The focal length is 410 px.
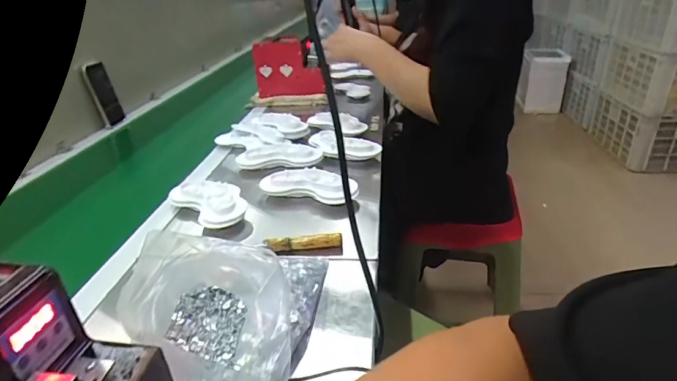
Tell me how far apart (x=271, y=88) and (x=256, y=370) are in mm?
908

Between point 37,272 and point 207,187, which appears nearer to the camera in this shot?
point 37,272

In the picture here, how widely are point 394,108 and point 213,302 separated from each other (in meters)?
0.735

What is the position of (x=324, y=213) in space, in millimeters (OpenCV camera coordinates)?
(-20, 34, 609)

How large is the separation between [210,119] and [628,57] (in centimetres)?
217.7

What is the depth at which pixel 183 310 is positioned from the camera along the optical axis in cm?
41.6

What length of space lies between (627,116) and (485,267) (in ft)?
4.537

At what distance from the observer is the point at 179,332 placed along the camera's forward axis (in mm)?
396

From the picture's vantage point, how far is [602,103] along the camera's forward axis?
2458mm

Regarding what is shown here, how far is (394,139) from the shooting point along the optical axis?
3.531ft

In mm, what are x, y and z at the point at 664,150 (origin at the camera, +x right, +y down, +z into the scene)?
(1658, -204, 2086)

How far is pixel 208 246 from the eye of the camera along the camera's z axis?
0.346 metres

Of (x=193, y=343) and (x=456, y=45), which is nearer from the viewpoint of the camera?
(x=193, y=343)

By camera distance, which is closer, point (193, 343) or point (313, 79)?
point (193, 343)

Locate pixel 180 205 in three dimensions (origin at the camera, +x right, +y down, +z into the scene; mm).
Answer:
(-236, 22, 611)

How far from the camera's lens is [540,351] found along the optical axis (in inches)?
9.82

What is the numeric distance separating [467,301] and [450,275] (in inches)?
4.89

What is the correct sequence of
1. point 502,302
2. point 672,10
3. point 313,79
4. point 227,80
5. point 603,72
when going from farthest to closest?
point 603,72 > point 672,10 > point 227,80 > point 502,302 > point 313,79

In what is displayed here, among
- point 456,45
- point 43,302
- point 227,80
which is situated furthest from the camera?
point 227,80

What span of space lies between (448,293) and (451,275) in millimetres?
74

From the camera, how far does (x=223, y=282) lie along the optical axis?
0.402 meters

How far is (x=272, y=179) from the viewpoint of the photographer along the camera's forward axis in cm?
64.0

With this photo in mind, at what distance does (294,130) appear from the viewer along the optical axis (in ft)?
2.828
